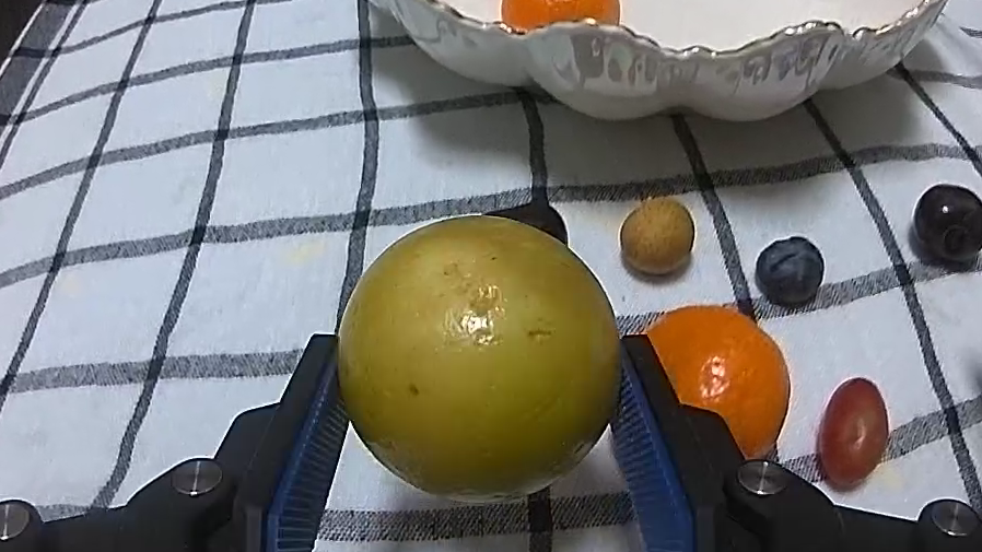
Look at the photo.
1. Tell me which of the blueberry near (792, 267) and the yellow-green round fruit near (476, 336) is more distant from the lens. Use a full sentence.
Between the blueberry near (792, 267) and the yellow-green round fruit near (476, 336), the object deeper in the scene is the blueberry.
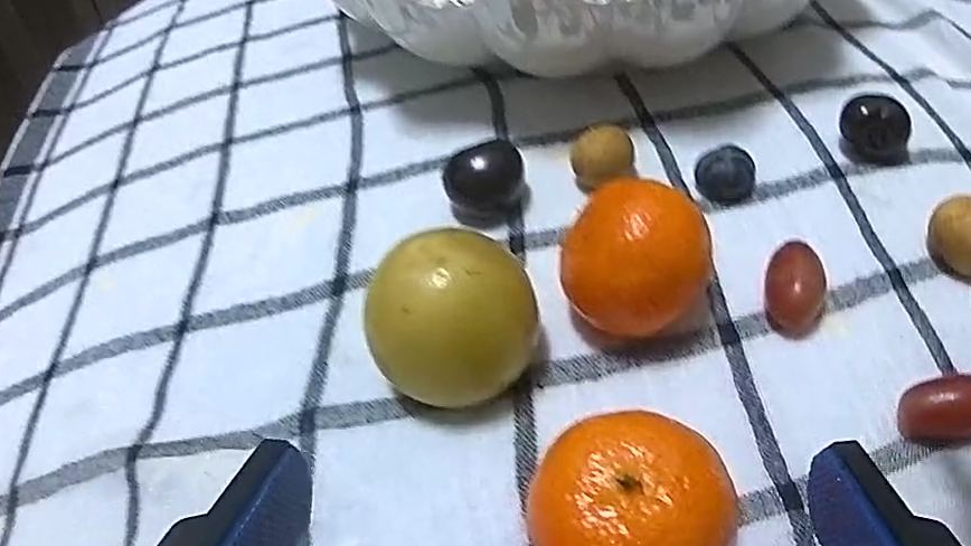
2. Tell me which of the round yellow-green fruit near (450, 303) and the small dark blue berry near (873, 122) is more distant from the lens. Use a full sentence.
Between the round yellow-green fruit near (450, 303) and the small dark blue berry near (873, 122), the object deeper in the scene is the small dark blue berry.
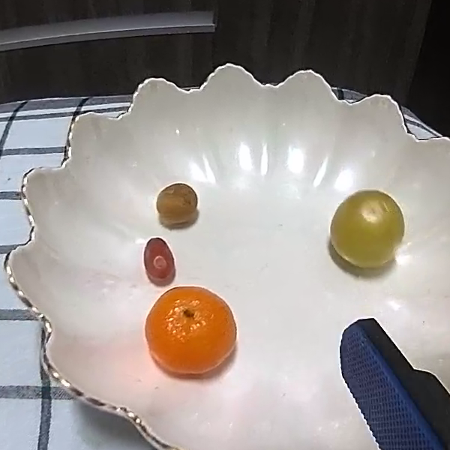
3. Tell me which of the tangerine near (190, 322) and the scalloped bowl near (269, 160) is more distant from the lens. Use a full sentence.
Between the tangerine near (190, 322) and the scalloped bowl near (269, 160), the object deeper in the scene is the scalloped bowl.
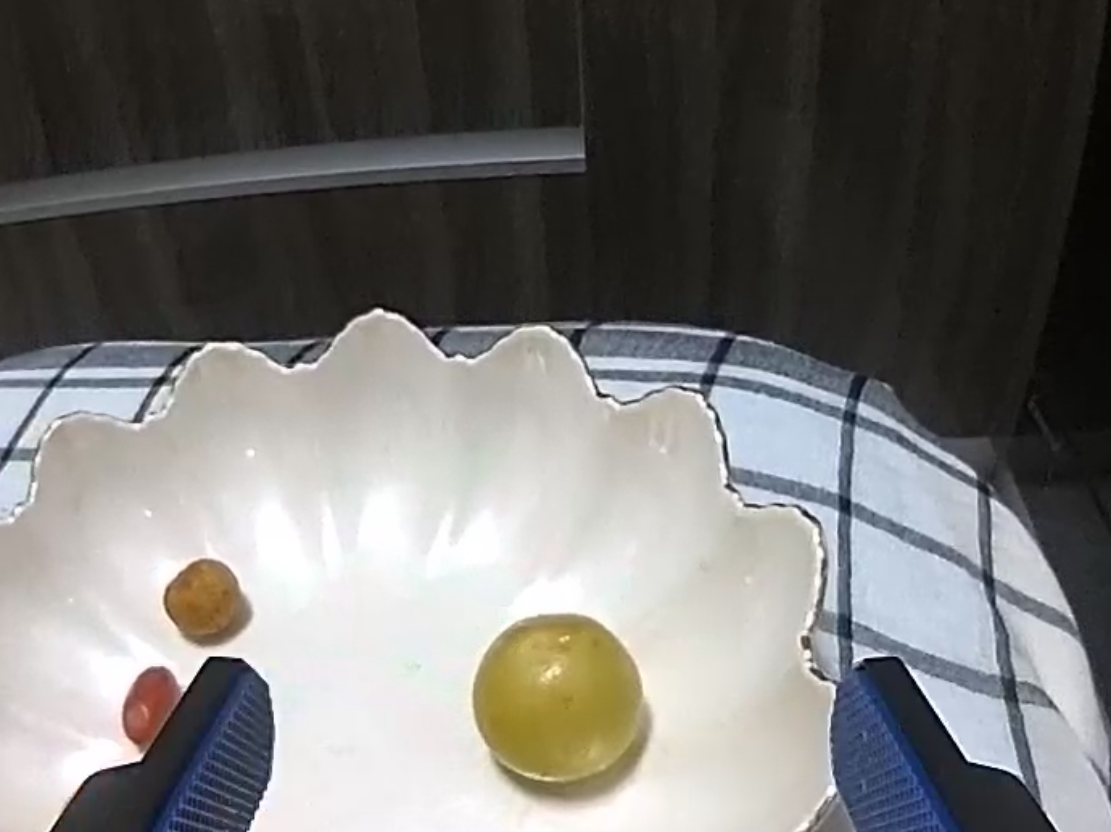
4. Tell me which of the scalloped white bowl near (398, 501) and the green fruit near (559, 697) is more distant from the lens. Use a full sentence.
Between the scalloped white bowl near (398, 501) and the green fruit near (559, 697), the object deeper in the scene is the scalloped white bowl.
